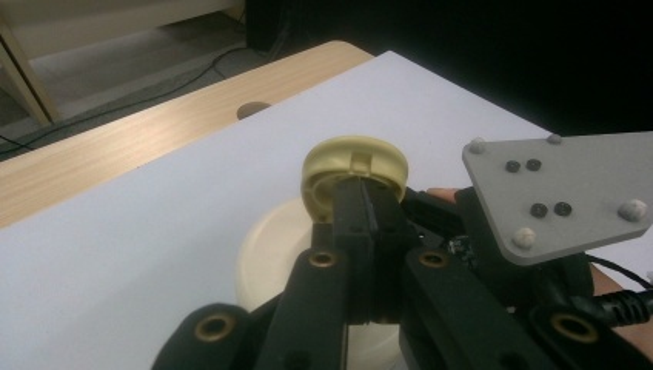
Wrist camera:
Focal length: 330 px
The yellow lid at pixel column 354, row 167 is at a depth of twelve centimetres.
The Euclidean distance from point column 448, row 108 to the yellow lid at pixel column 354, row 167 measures thirty-six centimetres.
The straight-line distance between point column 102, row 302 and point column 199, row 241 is seven centimetres.
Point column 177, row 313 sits twenty-two centimetres from the camera.
